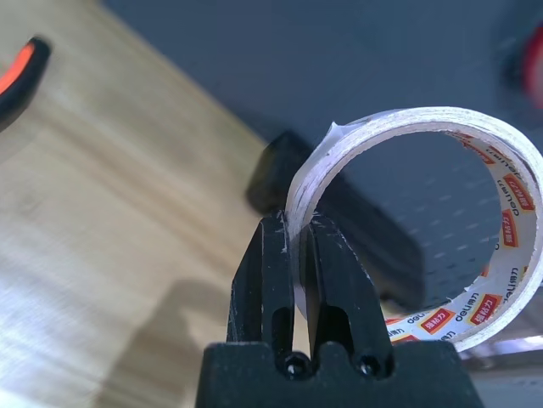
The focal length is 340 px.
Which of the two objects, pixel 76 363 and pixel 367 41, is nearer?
pixel 76 363

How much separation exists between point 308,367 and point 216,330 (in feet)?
0.49

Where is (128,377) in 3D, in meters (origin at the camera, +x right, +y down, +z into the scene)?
(-0.067, 0.084, 0.161)

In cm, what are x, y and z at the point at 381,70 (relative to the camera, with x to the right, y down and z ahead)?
(8.2, -9.6, 24.2)

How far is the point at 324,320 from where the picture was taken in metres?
0.08

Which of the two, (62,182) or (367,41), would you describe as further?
(367,41)

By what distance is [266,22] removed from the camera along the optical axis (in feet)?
0.78

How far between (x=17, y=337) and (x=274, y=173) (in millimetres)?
172

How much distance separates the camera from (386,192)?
0.31 metres

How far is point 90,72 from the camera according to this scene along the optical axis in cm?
22.5

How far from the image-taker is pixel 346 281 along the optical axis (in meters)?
0.08

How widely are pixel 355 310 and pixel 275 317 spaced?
0.02 meters

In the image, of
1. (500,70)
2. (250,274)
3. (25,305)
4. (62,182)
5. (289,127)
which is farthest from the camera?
(289,127)

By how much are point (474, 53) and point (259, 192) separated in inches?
6.79

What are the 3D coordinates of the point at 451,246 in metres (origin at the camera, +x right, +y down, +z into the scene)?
(0.189, 0.045, 0.345)

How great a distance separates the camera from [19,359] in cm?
13.9

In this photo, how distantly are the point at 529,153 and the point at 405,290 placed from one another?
8.29 inches

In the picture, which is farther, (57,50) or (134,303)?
(57,50)

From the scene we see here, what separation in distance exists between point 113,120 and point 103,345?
137 millimetres

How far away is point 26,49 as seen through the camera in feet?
0.62

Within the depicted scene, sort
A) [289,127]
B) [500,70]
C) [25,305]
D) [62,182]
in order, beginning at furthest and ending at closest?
[289,127]
[500,70]
[62,182]
[25,305]

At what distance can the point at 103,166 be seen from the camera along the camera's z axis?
0.657 feet

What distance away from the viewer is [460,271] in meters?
0.37
